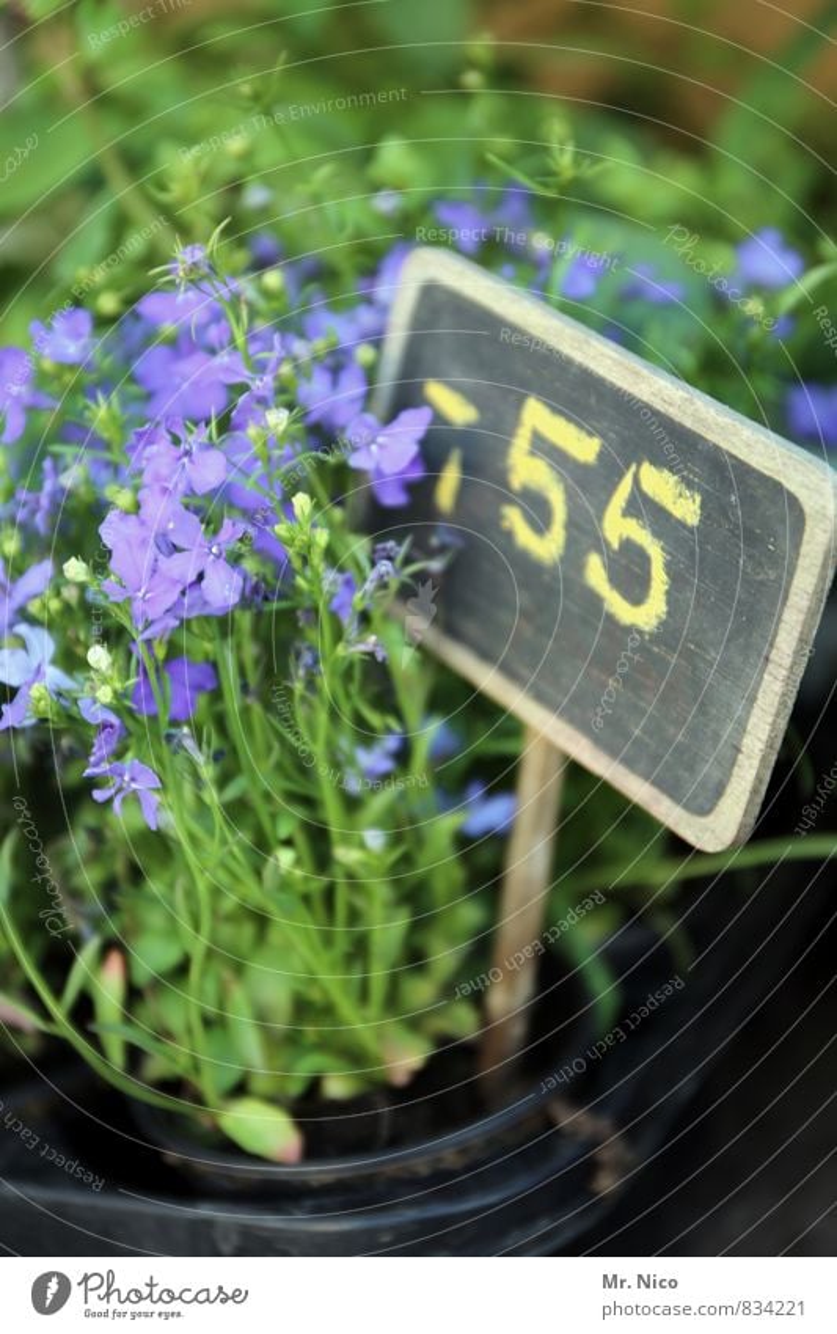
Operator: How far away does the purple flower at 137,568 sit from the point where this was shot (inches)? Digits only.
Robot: 12.8
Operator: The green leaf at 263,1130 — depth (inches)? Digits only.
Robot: 14.7
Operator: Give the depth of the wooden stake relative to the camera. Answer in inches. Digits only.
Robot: 15.5
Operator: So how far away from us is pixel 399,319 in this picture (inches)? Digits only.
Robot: 14.7
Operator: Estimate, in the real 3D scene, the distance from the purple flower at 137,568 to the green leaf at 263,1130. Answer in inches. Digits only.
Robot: 4.3
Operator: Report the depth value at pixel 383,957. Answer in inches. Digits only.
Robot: 14.9
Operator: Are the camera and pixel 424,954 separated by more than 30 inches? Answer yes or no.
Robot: no
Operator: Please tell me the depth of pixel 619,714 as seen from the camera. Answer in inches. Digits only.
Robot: 13.9
